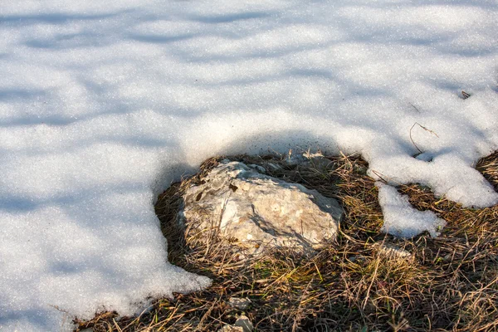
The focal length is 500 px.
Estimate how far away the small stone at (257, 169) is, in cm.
261.7
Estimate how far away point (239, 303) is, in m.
2.090
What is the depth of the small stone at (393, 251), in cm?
221.7
